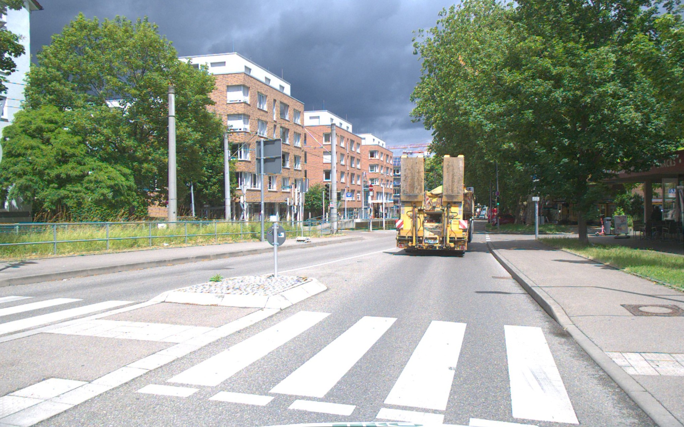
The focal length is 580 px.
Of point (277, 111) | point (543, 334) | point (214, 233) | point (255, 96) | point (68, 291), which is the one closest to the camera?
point (543, 334)

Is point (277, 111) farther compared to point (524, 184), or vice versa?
point (277, 111)

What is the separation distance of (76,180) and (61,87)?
6.72 metres

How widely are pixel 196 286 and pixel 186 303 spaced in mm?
2488

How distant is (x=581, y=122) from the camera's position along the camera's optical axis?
22.7m

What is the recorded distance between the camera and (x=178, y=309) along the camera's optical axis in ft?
29.8

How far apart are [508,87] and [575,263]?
36.3 feet

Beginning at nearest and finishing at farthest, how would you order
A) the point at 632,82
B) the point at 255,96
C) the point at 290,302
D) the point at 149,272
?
the point at 290,302
the point at 149,272
the point at 632,82
the point at 255,96

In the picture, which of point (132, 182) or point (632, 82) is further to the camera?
point (132, 182)

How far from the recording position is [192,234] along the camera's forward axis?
78.5ft

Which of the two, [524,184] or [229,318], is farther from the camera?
[524,184]

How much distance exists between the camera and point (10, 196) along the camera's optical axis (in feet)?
105

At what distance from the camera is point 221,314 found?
8.60m

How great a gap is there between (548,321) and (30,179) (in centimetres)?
3028

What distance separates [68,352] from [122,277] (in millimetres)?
7579

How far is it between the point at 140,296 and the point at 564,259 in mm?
12315

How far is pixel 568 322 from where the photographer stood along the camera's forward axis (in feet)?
26.8

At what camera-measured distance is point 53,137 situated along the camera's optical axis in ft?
109

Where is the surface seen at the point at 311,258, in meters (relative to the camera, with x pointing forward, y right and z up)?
(19.19, -1.21, -1.56)

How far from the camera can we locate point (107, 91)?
34.9 metres

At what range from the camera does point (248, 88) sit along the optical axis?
59.0m

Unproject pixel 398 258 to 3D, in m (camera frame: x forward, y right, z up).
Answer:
(19.62, 1.72, -1.59)

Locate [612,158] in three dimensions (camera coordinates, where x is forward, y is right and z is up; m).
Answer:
(21.31, 9.82, 1.84)
